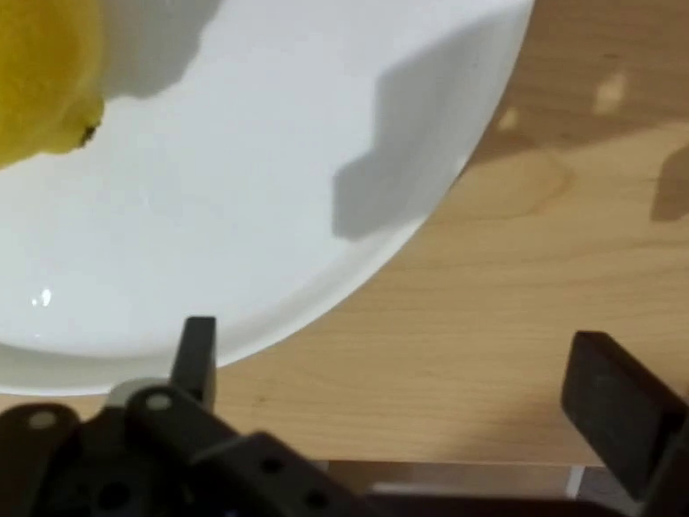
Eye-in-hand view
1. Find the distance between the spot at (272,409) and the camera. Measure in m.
Somewhere near 0.235 m.
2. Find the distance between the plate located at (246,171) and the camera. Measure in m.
Somewhere near 0.197 m.
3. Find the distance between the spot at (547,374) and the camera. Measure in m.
Somewhere near 0.243 m.
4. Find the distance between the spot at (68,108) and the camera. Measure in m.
Somewhere near 0.133 m.
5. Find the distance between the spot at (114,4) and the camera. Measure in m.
Somewhere near 0.175 m.
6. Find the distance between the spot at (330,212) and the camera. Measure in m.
Somewhere near 0.206 m.
